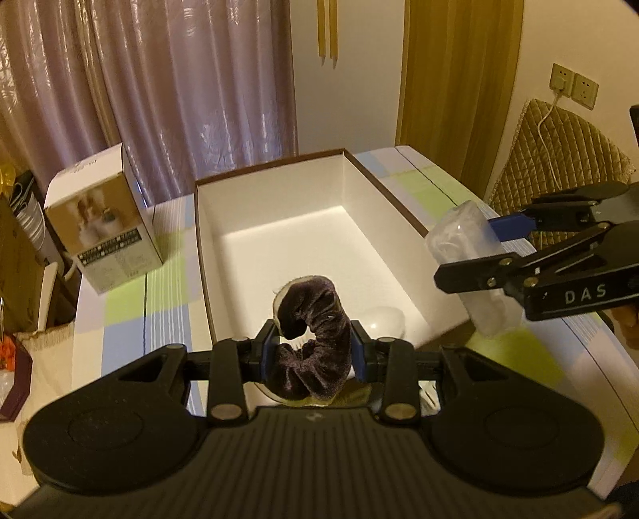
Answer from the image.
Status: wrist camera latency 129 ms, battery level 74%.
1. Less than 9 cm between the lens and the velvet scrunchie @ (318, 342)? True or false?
False
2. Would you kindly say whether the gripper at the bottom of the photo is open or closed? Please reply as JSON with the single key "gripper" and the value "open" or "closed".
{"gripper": "open"}
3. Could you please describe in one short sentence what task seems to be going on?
Two grippers appear to be handling small items, including a dark scrunchie and a clear plastic container, around an open white box.
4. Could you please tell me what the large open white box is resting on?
A table with a plaid tablecloth
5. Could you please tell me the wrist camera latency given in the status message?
129 ms
